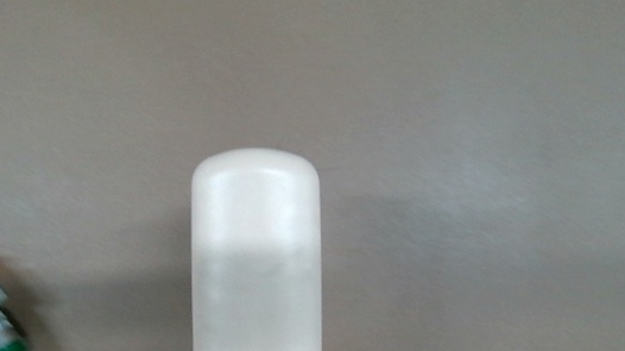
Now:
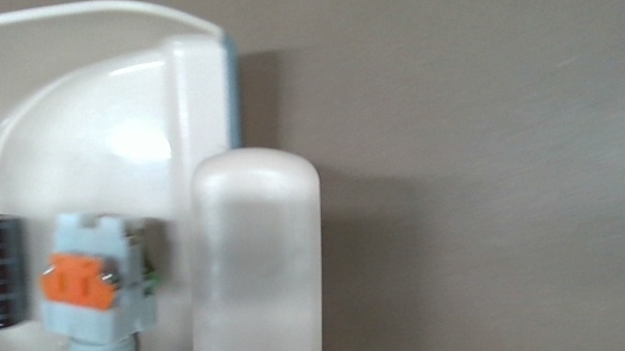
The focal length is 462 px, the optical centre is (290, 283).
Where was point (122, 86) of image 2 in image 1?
out of view
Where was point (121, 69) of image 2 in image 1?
out of view
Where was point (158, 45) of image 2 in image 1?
out of view
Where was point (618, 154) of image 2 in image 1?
[92, 211]
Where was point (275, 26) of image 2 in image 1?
out of view
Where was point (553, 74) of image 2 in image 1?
[49, 161]
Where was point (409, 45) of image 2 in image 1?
out of view
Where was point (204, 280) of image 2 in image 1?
moved
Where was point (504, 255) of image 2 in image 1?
[34, 278]
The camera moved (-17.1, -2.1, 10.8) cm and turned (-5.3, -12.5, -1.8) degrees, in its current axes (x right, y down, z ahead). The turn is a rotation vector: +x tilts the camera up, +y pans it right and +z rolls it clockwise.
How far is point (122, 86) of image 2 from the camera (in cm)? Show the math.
In image 1: out of view, so can't triangulate
Depth by eye ~ 19.0 cm
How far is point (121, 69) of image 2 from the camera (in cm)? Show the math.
In image 1: out of view, so can't triangulate
Depth by eye ~ 18.9 cm
